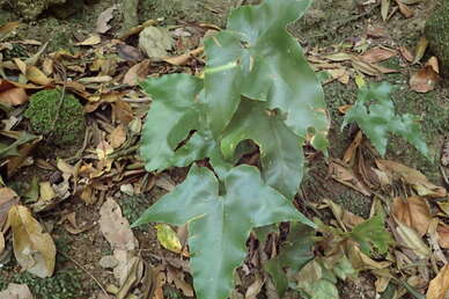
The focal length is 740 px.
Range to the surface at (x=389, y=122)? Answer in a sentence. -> It's about 38.5 in away.
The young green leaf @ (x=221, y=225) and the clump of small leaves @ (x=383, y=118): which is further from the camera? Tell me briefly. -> Farther: the clump of small leaves
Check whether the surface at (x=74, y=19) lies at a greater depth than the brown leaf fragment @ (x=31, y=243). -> Yes.
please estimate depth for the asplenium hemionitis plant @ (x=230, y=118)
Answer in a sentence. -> The asplenium hemionitis plant @ (x=230, y=118) sits about 30.9 in away.
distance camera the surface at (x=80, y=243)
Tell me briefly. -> Estimated at 34.5 in.
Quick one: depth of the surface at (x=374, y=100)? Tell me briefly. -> 39.3 in from the camera.
